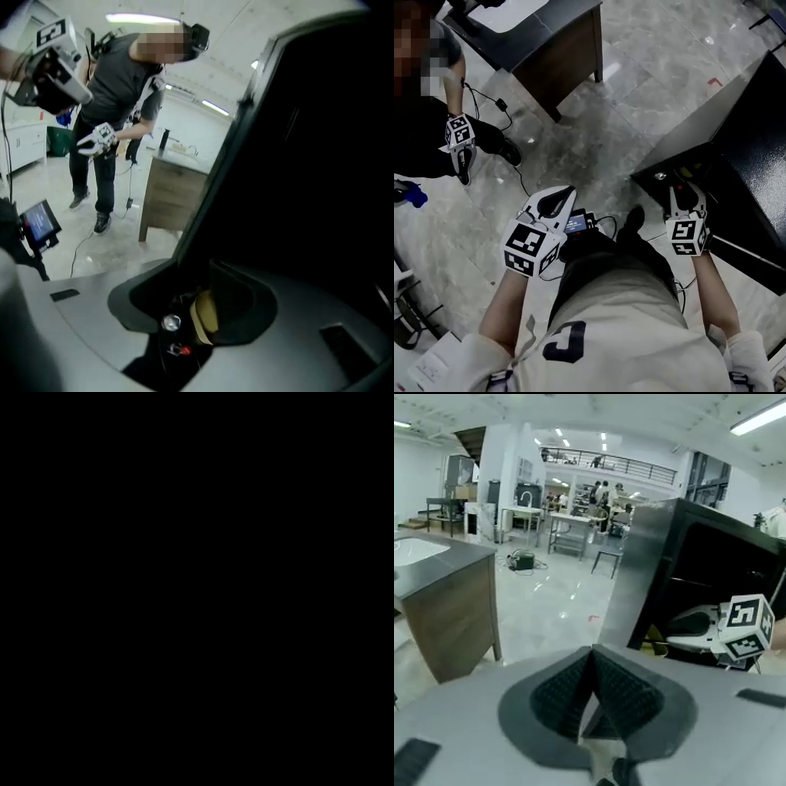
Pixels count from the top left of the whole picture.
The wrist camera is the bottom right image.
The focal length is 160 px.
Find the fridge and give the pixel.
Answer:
(709, 574)

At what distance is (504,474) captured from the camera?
2697 millimetres

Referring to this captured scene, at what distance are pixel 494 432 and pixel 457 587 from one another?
4.408 m

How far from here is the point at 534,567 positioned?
2.525 m

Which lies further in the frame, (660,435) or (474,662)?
(660,435)

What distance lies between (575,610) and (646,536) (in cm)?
146.3

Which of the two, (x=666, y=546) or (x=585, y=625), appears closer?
(x=666, y=546)

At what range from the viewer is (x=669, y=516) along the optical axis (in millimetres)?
264

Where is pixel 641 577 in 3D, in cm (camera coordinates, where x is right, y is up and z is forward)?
(12.4, 2.8, 38.2)

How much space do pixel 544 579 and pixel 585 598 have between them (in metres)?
0.680

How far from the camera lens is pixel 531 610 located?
1.626 meters

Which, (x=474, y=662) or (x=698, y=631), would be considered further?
(x=474, y=662)

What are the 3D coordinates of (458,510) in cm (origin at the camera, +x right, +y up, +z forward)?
(-315.7, 178.7, 295.8)

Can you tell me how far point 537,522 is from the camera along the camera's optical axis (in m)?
3.276

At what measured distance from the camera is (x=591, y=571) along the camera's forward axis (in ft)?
9.116

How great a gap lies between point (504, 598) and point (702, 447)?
14.365 ft

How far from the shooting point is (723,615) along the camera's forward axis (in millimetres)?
249

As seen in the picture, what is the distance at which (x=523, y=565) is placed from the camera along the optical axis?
7.818 ft
